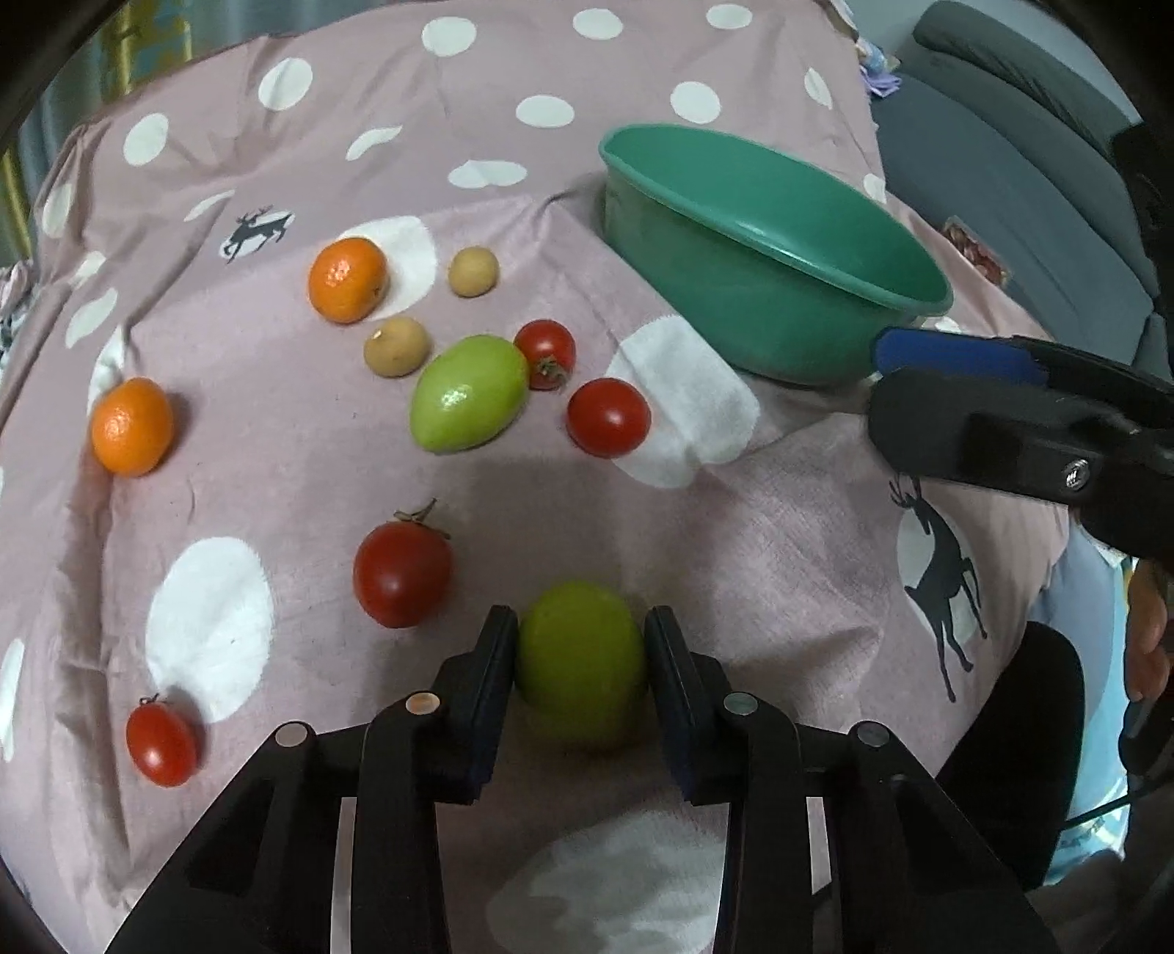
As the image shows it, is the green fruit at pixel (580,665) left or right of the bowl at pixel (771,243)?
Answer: left
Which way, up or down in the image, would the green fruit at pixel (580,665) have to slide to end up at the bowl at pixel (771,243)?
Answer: up
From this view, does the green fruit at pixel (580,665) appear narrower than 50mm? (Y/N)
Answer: Y
